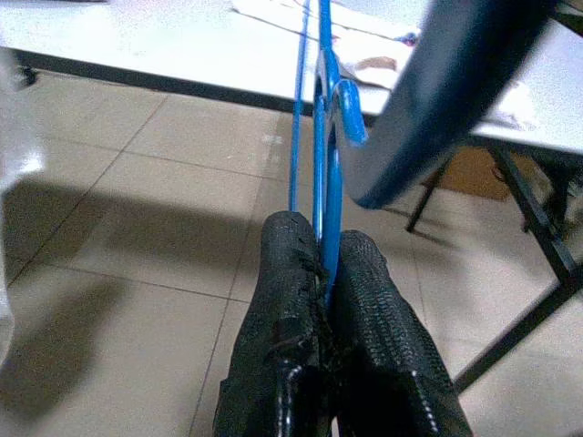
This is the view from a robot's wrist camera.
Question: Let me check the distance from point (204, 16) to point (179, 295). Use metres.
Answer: 0.69 metres

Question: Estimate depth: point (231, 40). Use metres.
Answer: 0.44 metres

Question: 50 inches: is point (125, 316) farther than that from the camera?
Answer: No

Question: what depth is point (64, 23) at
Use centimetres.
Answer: 42 centimetres

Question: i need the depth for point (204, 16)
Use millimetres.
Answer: 493 millimetres

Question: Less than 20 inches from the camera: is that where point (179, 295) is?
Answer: No

